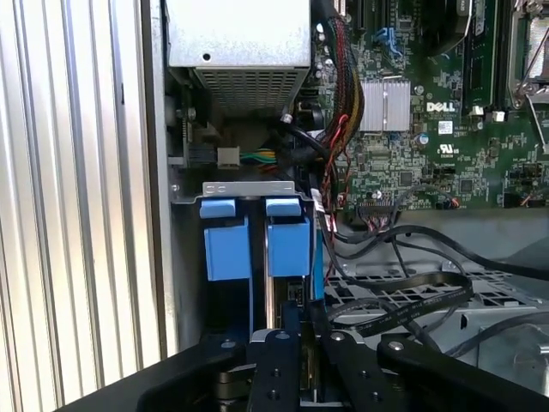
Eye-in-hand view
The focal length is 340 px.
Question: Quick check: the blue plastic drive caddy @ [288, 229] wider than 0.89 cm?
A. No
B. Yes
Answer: B

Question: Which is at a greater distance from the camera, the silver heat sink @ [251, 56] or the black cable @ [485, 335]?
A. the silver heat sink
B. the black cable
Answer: B

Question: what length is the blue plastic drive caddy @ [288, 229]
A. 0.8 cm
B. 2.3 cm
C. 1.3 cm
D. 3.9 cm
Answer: D

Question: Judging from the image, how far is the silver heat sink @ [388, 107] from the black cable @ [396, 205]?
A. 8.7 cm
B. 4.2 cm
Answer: A

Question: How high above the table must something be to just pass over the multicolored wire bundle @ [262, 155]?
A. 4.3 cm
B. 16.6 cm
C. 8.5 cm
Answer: C

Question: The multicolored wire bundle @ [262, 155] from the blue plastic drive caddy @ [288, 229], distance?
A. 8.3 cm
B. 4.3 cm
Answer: A

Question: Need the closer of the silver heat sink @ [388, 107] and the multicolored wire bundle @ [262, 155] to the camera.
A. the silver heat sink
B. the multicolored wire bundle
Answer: B

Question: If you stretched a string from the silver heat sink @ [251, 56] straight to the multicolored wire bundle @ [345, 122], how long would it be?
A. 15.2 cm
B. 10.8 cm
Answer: B

